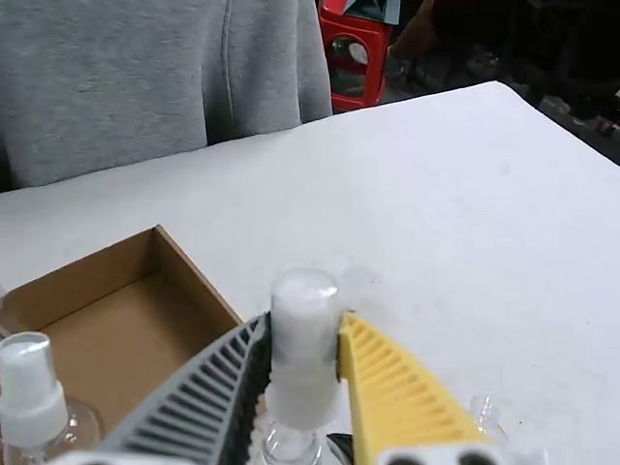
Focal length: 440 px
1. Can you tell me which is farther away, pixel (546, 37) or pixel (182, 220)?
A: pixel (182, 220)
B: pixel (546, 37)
B
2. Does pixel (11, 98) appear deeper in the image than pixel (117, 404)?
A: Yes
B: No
A
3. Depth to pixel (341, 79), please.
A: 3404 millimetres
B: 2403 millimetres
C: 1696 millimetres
C
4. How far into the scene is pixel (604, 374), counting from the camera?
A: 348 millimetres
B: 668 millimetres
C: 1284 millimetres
A
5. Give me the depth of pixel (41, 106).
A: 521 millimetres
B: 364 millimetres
B
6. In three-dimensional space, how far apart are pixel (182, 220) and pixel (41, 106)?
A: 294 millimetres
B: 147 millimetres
B
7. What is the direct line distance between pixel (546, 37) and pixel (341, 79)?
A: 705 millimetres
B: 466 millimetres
A
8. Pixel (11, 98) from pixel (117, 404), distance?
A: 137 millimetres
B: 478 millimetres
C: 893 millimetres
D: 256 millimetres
D
